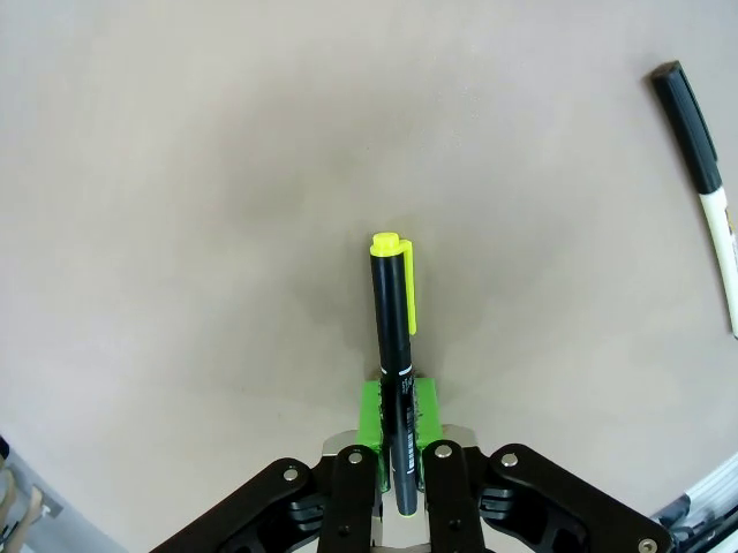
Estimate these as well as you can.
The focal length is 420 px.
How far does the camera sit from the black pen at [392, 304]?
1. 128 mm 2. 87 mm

1

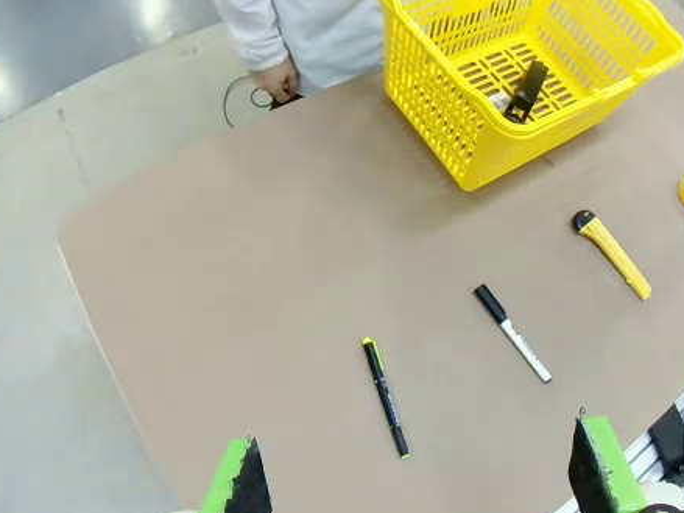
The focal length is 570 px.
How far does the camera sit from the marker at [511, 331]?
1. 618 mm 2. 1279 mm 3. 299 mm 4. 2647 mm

1

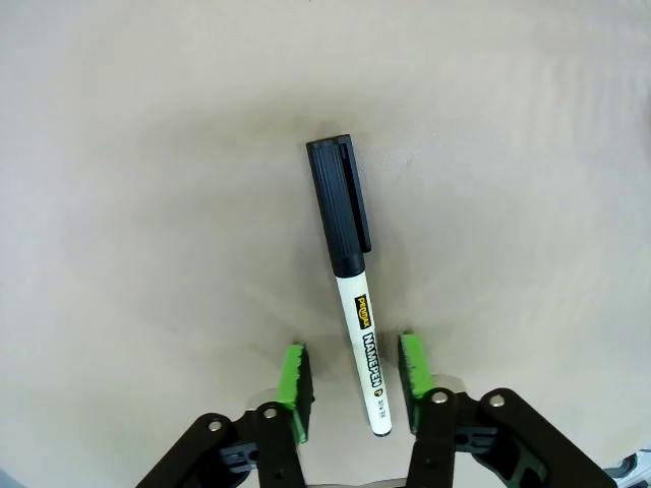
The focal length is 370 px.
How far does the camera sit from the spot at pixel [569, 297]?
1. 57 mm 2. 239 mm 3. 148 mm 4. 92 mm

3

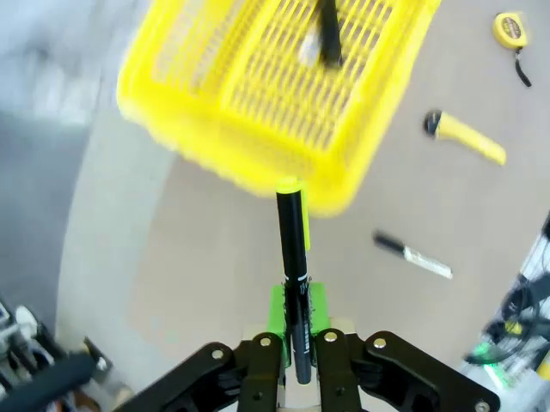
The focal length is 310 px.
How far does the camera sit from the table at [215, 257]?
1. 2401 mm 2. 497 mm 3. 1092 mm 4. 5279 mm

2

